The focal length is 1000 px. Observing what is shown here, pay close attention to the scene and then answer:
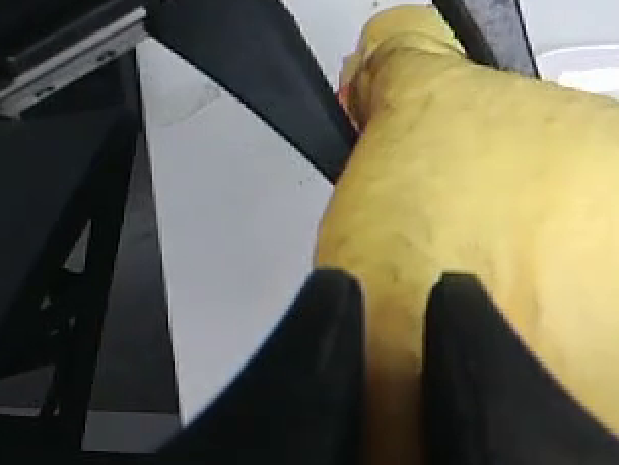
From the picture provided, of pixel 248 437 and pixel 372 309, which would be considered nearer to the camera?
pixel 248 437

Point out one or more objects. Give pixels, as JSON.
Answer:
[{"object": "chicken", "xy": [589, 256]}]

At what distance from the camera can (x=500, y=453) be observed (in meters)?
0.08

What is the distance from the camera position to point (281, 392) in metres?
0.09

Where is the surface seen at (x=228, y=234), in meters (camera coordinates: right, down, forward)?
(-0.039, 0.001, 0.492)

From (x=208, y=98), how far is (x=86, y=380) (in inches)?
6.45

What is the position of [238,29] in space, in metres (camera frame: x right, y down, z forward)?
(-0.015, -0.043, 0.210)

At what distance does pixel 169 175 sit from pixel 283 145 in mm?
60

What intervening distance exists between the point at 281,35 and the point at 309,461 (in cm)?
14.5

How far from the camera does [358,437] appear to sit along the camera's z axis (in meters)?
0.08

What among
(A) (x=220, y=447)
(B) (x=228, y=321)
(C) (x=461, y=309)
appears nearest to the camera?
(A) (x=220, y=447)

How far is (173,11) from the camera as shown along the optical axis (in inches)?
8.31

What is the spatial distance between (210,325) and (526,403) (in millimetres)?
393

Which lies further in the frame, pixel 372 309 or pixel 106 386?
pixel 106 386

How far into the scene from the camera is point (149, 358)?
1.701 feet

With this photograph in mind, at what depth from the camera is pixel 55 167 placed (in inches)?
20.63

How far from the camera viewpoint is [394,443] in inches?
4.17

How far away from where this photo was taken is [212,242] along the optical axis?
1.614 ft
